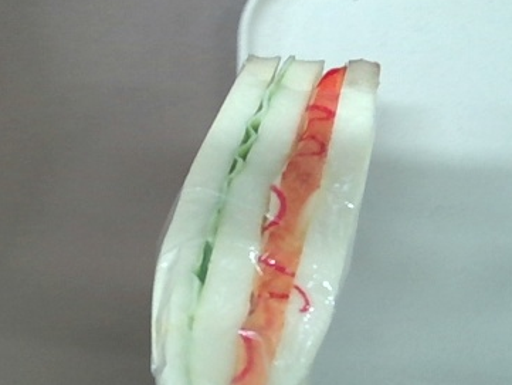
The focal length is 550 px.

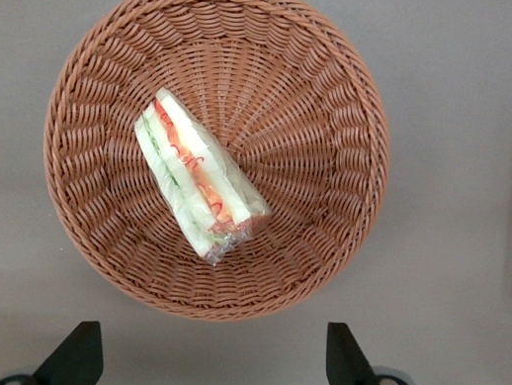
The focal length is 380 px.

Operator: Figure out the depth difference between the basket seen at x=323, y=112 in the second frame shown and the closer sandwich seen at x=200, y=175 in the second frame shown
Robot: Approx. 0.078 metres.
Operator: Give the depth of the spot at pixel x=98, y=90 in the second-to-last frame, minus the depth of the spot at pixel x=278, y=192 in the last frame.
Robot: -0.082 metres.
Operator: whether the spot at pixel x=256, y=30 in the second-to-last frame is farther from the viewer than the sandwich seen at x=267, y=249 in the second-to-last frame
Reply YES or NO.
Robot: YES.
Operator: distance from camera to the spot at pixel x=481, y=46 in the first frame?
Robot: Approx. 0.266 metres.
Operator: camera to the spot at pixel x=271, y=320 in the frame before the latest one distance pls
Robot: Approx. 0.135 metres.
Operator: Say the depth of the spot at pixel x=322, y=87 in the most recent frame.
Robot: Approx. 0.343 metres.
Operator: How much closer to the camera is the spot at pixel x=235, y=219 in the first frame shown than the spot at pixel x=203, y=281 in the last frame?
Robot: 0.227 metres.
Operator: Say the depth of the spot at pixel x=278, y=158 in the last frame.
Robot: Approx. 0.365 metres.
